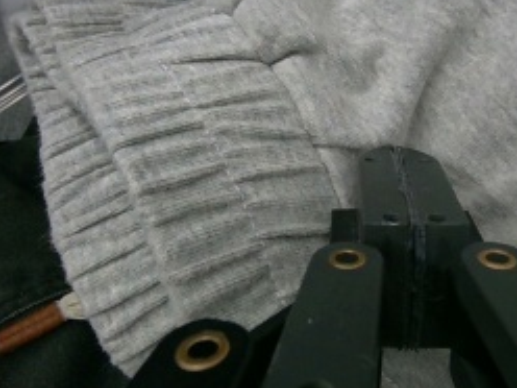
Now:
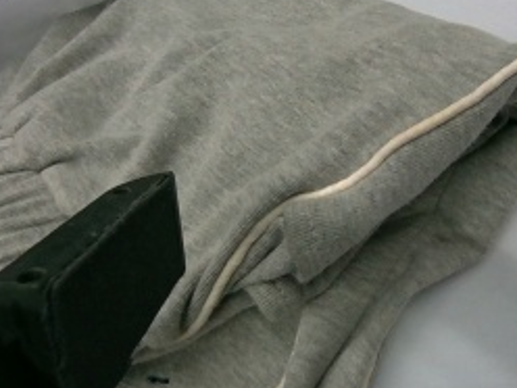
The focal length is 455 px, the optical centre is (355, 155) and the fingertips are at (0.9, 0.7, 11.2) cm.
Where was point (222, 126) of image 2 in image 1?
[512, 44]
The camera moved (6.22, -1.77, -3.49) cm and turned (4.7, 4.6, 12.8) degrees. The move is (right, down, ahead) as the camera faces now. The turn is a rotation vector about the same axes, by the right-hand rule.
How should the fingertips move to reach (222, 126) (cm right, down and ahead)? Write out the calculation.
In image 1: (512, 44)
Lens distortion: small
With the camera's turn undone = (512, 44) rotated by (-4.7, -4.6, -12.8) degrees = (447, 58)
Shift in x = 447 - 222 = 225 px
Pixels from centre = 447 - 355 = 92 px
Depth = (focal length * move right - pixels from centre * move ahead) / shift = (455 * 6.22 - 92 * (-3.49)) / 225 = (2830.1 - (-321.08)) / 225 = 3151.18 / 225 = 14.0 cm
Right of the camera = (x - centre x) * depth / focal length = (222 - 355) * 14.0 / 455 = -4.1 cm
Down from the camera = (y - centre y) * depth / focal length = (126 - 155) * 14.0 / 455 = -0.9 cm
From the fingertips = (right, down, depth) - fingertips = (-4.1, -0.9, 14.0) - (0.9, 0.7, 11.2) = (-5.0, -1.6, 2.8) cm
Between the fingers? no
